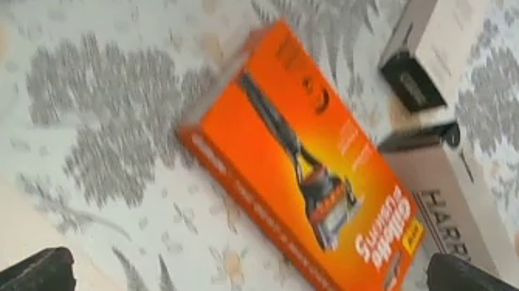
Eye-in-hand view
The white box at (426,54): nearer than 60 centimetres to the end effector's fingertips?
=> yes
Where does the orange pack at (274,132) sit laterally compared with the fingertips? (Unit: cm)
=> right 1.2 centimetres
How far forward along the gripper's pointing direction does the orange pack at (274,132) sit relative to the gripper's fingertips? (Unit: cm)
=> 17.6 centimetres
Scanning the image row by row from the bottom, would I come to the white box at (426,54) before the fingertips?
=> no
